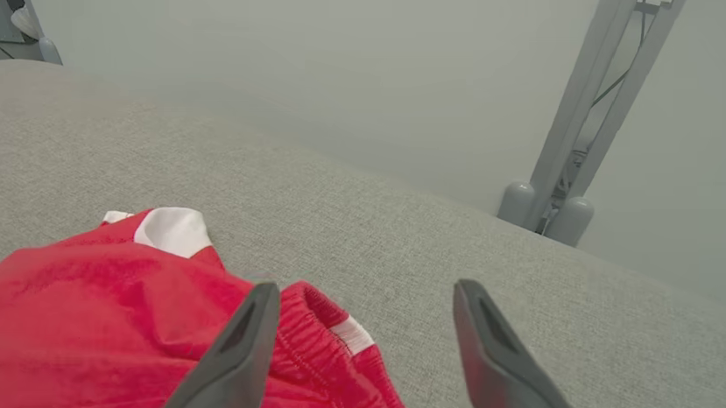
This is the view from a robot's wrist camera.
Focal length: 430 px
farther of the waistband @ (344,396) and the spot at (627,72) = spot at (627,72)
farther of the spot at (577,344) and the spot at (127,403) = spot at (577,344)
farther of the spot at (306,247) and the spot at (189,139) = spot at (189,139)
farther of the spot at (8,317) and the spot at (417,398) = spot at (417,398)
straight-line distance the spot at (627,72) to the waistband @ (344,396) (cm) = 47.2
